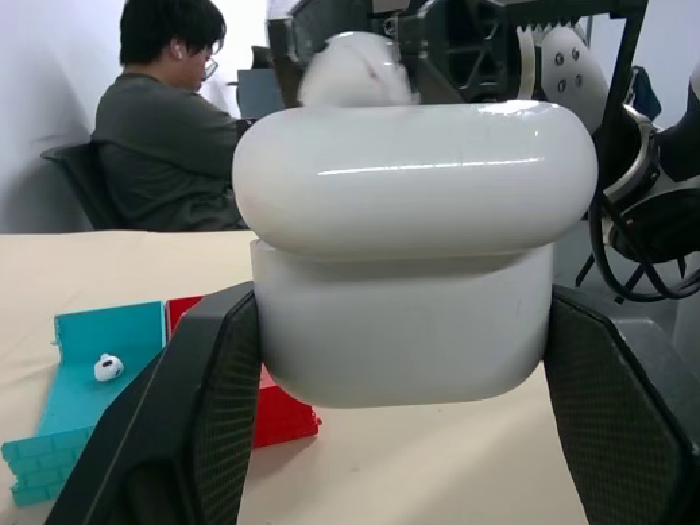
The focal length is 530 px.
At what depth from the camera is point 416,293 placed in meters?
0.084

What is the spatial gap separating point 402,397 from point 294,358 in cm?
2.0

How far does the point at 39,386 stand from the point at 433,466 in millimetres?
294

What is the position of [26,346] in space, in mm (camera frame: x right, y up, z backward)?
(-276, -71, -451)

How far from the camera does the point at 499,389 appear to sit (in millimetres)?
90

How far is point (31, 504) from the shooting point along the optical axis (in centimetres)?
27.7

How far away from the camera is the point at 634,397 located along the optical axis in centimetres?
6.4

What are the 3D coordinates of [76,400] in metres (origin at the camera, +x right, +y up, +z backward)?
(-0.192, -0.097, -0.371)

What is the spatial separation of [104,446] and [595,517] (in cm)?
6.7

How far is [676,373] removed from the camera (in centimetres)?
6.4

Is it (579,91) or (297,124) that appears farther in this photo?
(579,91)

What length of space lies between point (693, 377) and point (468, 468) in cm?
26.7

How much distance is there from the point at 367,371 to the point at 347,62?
5.6 cm

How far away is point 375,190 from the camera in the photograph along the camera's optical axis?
0.076 metres

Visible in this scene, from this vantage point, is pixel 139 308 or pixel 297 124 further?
pixel 139 308

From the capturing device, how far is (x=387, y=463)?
0.312 meters

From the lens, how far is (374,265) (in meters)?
0.084

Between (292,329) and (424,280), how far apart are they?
0.023 metres

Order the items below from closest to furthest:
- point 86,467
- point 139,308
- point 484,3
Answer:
point 86,467, point 484,3, point 139,308

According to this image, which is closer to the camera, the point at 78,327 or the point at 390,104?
the point at 390,104

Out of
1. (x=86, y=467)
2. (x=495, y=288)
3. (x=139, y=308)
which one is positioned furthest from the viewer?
(x=139, y=308)

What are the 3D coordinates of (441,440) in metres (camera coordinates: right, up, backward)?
(0.057, -0.112, -0.331)

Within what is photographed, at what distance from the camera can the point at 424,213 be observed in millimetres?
76
